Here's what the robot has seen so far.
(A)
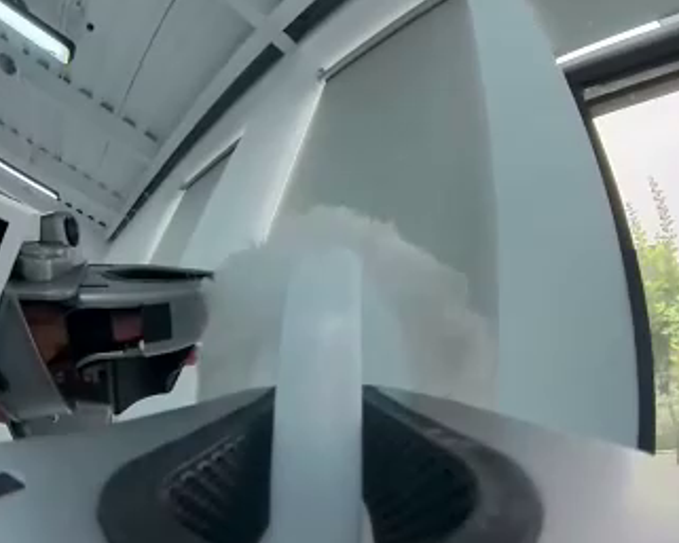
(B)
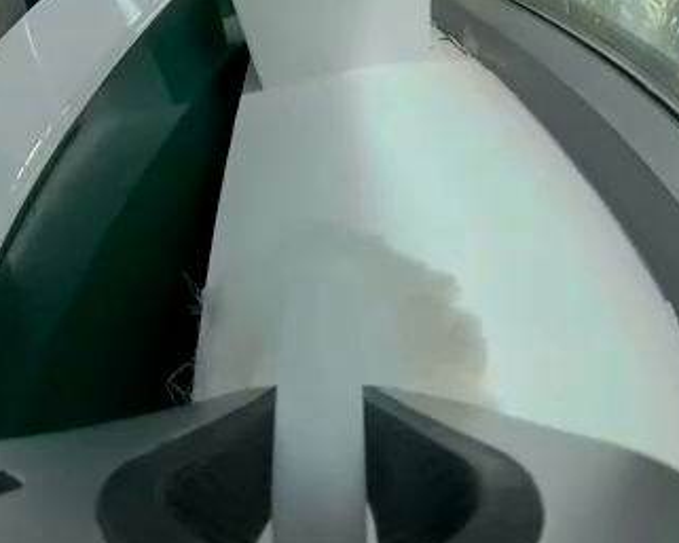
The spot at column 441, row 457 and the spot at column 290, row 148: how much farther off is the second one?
roughly 0.6 ft
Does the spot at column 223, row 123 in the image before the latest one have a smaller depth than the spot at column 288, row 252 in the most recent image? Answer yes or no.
no
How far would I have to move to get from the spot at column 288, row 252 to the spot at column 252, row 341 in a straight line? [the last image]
roughly 0.2 ft
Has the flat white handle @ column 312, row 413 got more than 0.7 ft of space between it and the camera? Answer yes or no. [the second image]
no
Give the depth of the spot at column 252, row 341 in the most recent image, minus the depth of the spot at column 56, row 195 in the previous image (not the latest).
-9.6 ft
